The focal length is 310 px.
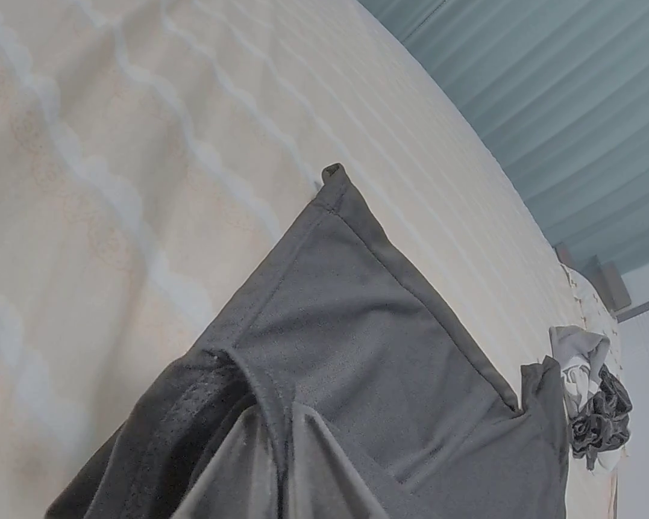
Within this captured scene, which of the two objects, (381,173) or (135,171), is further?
(381,173)

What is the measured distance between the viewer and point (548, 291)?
0.78m

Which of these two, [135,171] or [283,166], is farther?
[283,166]

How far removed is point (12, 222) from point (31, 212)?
1.0 centimetres

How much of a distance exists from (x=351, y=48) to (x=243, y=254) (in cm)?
55.7

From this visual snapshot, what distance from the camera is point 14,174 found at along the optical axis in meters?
0.10

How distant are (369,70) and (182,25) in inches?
15.74

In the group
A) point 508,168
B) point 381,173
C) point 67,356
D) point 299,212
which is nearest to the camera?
point 67,356

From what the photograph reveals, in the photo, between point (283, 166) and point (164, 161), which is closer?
point (164, 161)

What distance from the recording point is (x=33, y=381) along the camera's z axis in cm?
7.9

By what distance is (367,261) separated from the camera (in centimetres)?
23.3

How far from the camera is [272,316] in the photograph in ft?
0.51

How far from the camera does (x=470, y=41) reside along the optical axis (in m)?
1.20

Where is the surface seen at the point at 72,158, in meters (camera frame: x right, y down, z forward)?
(-0.124, -0.051, 0.120)

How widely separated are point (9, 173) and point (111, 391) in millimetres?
109

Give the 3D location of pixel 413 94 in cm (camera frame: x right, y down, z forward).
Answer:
(21.7, -38.2, 67.7)

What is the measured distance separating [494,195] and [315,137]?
0.68 metres

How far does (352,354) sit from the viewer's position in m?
0.18

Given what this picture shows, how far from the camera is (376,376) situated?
18.6 centimetres

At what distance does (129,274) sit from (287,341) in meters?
0.08

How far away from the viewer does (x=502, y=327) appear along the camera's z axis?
409 millimetres

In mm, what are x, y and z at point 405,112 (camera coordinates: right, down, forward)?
(155, -269, 543)

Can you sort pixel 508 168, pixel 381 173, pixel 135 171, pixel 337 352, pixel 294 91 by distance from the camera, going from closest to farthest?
pixel 135 171 → pixel 337 352 → pixel 294 91 → pixel 381 173 → pixel 508 168
